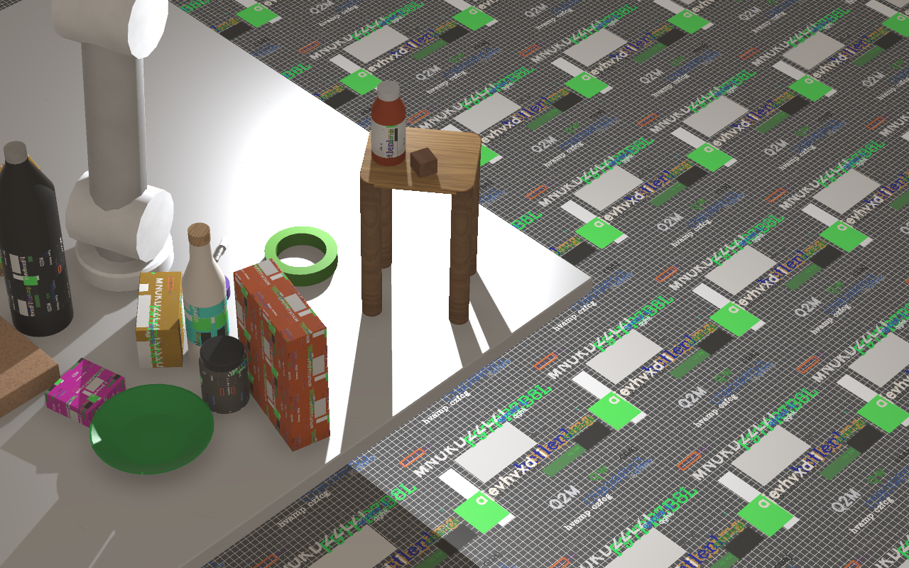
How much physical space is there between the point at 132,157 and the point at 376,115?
37.0 cm

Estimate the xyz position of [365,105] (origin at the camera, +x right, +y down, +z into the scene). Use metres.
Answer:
(-0.196, -0.393, 4.322)

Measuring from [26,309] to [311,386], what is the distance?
464 mm

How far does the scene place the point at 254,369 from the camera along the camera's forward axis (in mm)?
2680

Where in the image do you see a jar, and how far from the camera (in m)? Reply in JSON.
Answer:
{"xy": [224, 374], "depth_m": 2.651}

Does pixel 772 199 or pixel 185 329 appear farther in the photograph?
pixel 772 199

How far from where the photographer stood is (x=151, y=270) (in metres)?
2.874

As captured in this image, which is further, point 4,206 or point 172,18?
point 172,18

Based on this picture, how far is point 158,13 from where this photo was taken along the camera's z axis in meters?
2.673

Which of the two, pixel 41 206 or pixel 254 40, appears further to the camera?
pixel 254 40

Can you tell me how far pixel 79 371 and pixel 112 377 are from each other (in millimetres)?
48

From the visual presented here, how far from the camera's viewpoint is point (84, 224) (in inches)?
111.61

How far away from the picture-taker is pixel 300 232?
2.952 metres

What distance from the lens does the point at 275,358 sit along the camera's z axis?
8.470ft

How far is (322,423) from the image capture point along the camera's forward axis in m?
2.654

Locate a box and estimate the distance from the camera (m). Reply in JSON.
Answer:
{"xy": [160, 320], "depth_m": 2.735}

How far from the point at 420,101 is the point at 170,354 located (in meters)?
1.693

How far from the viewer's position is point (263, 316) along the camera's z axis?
256.5 centimetres

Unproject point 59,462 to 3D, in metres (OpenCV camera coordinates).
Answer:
(-0.530, 0.240, 2.635)
